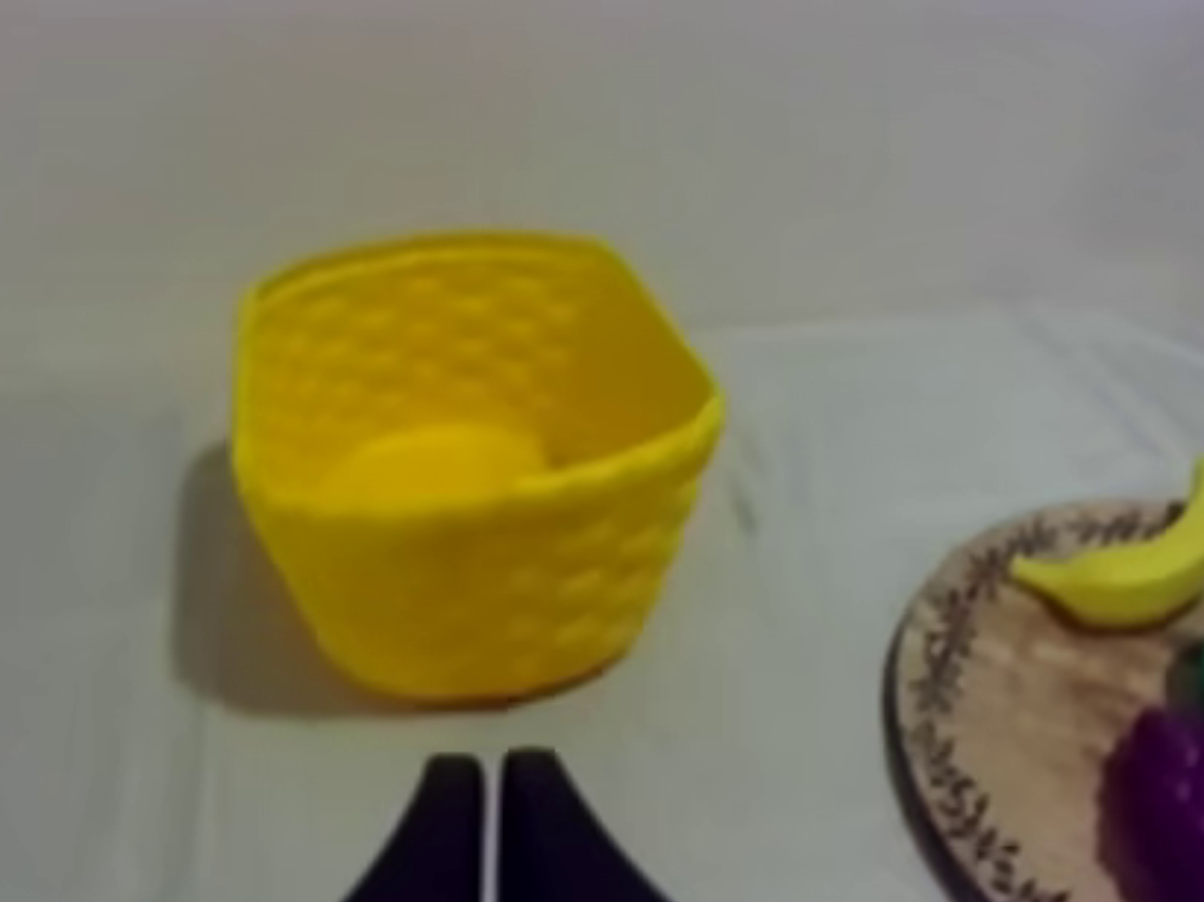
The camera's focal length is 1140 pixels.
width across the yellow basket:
17.3 cm.
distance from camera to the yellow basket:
60.7 cm.
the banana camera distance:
45.2 cm.
